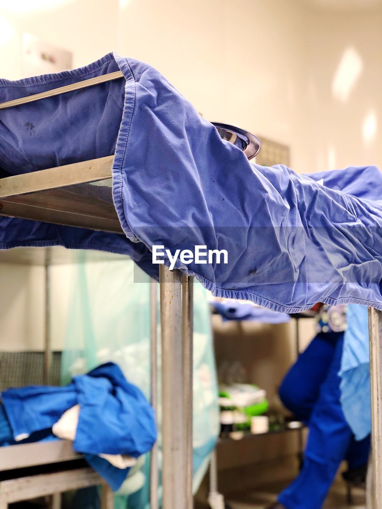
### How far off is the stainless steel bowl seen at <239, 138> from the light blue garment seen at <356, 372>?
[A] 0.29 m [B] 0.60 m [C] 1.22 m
C

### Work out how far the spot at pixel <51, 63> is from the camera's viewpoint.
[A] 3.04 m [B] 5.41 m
A

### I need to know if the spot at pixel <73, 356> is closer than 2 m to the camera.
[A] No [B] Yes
A

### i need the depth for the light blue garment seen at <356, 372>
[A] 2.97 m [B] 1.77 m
A

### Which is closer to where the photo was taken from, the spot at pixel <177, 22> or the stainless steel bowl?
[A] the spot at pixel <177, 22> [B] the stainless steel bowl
B

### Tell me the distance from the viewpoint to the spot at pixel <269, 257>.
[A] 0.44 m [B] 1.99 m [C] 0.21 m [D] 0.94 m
B

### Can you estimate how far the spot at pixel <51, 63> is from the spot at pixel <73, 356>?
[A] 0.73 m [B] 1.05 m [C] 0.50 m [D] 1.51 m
B

